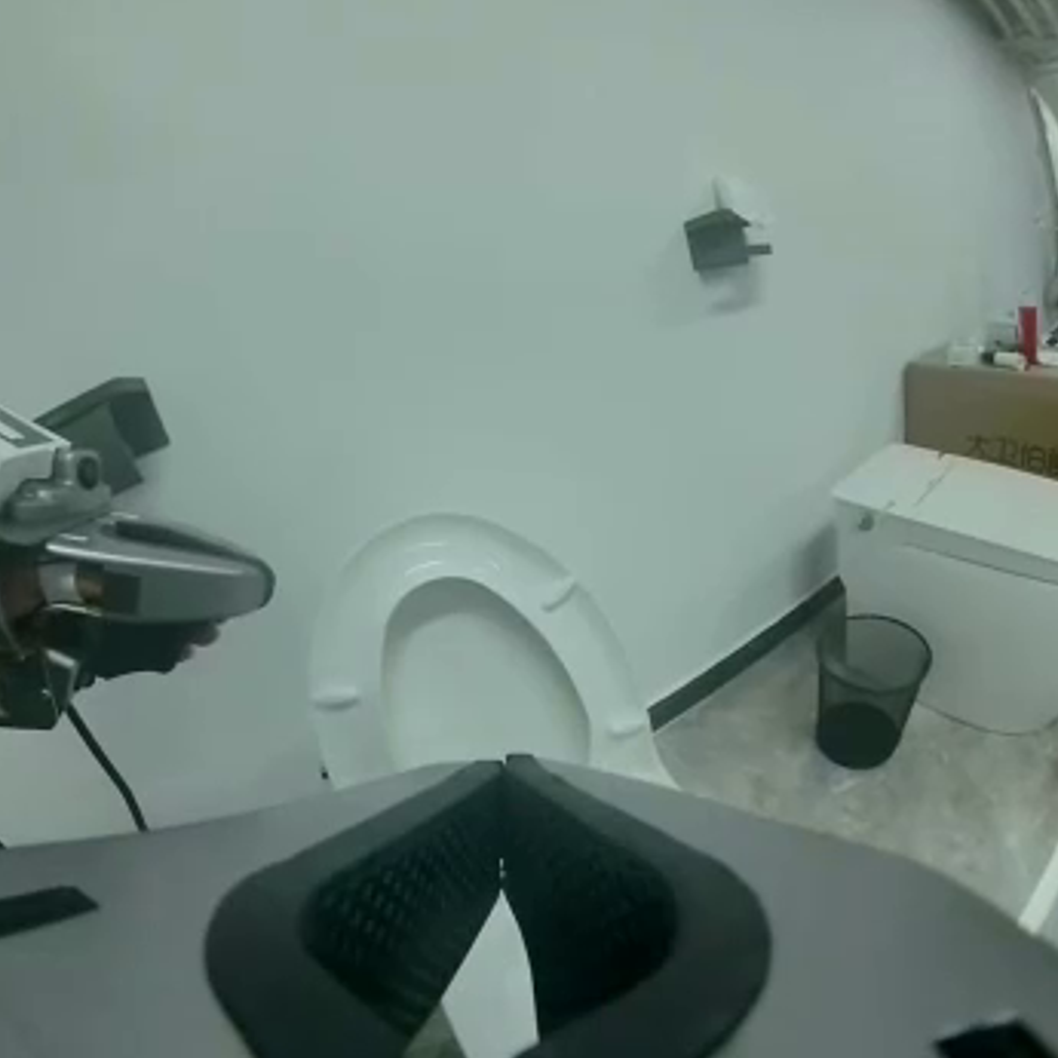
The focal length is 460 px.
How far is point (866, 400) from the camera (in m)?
1.09
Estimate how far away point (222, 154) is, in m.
0.48
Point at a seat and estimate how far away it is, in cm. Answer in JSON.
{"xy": [452, 648], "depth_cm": 48.5}
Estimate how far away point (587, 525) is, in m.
0.85
